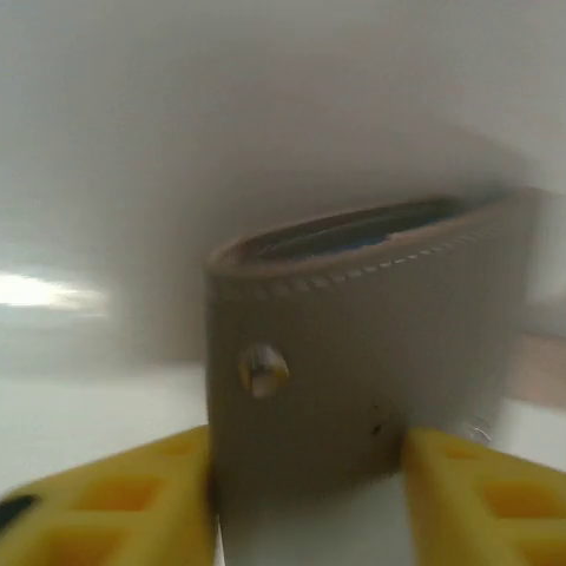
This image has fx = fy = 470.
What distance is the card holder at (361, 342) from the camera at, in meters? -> Estimated at 0.082 meters.
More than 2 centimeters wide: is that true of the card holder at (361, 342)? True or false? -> true
